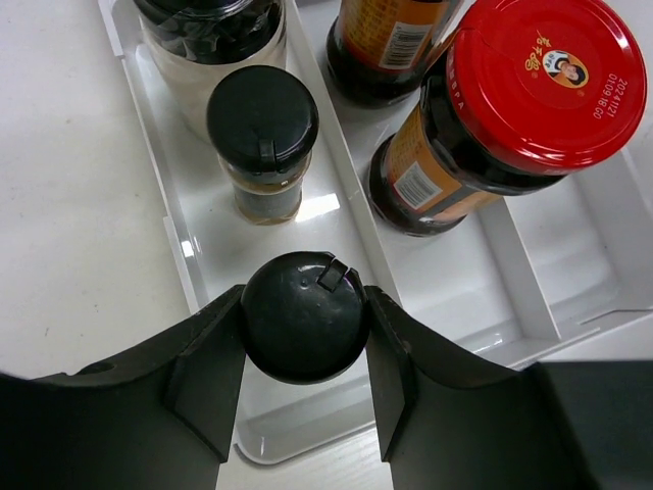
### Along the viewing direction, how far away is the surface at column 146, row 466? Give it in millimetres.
about 66 mm

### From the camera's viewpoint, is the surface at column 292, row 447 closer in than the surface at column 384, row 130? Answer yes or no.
yes

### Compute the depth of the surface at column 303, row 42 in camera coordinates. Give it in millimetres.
about 242 mm

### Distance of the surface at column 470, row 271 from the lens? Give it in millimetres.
about 258 mm

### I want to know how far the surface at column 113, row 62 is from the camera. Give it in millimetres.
about 252 mm

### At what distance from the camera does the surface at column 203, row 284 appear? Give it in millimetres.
about 235 mm

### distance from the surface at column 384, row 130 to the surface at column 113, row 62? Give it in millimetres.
about 180 mm

